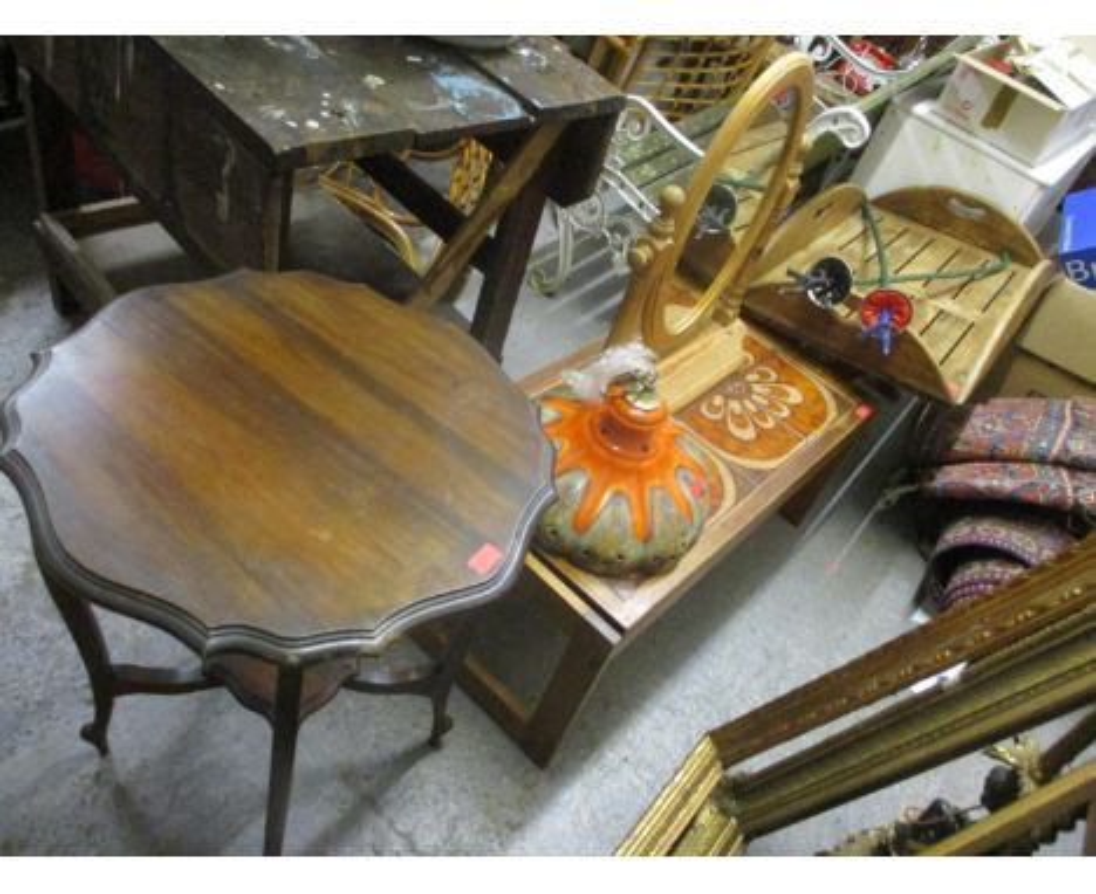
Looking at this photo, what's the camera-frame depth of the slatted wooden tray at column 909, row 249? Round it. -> about 239 cm
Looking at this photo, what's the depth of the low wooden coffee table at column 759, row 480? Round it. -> about 179 cm
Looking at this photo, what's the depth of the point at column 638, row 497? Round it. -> about 153 cm
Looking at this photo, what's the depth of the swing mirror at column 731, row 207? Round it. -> about 200 cm
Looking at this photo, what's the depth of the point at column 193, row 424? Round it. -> about 127 cm
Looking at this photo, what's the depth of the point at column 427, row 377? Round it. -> about 139 cm
